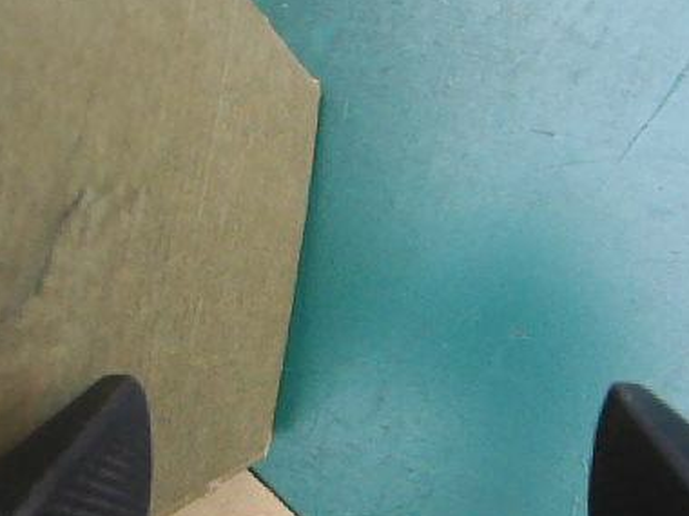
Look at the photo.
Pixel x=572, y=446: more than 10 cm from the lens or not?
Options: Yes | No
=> Yes
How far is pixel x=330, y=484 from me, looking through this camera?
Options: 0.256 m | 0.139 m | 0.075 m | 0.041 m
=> 0.256 m
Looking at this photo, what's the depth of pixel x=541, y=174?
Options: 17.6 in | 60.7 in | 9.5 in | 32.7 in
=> 9.5 in
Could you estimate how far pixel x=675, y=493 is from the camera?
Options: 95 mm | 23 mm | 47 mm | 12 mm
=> 95 mm
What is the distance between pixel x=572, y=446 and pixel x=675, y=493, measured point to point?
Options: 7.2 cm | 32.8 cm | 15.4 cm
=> 15.4 cm
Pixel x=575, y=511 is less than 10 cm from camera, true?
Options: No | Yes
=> No
